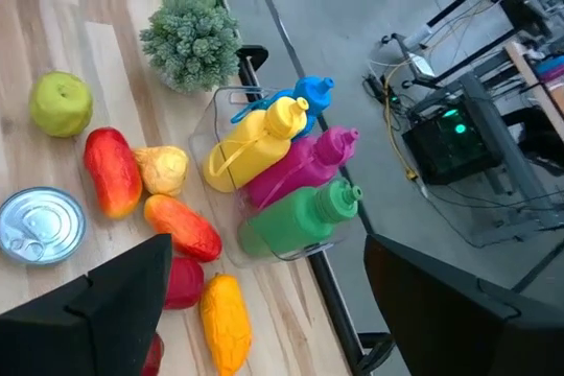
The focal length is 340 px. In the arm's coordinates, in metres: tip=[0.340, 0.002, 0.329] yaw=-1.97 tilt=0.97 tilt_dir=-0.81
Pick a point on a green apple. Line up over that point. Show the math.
Green apple: pixel (62, 99)
Going straight down, the gripper lands at: (87, 334)
Offset right in the image ≈ -0.089 m
Offset up in the image ≈ 0.238 m
Image right, in the arm's axes = (cos(yaw), sin(yaw)) = (cos(-1.97), sin(-1.97)) = (-0.389, -0.921)
Image up, in the arm's axes = (-sin(yaw), cos(yaw)) = (0.921, -0.389)
Move = offset right · image right + offset up · image up = -0.089 · (-0.389, -0.921) + 0.238 · (0.921, -0.389) = (0.254, -0.011) m
New position = tip + move = (0.340, 0.002) + (0.254, -0.011) = (0.594, -0.009) m
Length of the move = √(0.254² + (-0.011)²) = 0.254 m
Lined up already (within 0.02 m)? 0.254 ≥ 0.02, so no
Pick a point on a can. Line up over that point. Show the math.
Can: pixel (41, 219)
Going straight down, the gripper lands at: (87, 334)
Offset right in the image ≈ -0.075 m
Offset up in the image ≈ 0.105 m
Image right, in the arm's axes = (cos(yaw), sin(yaw)) = (cos(-1.97), sin(-1.97)) = (-0.389, -0.921)
Image up, in the arm's axes = (-sin(yaw), cos(yaw)) = (0.921, -0.389)
Move = offset right · image right + offset up · image up = -0.075 · (-0.389, -0.921) + 0.105 · (0.921, -0.389) = (0.126, 0.028) m
New position = tip + move = (0.340, 0.002) + (0.126, 0.028) = (0.466, 0.030) m
Length of the move = √(0.126² + 0.028²) = 0.129 m
Lined up already (within 0.02 m)? 0.129 ≥ 0.02, so no
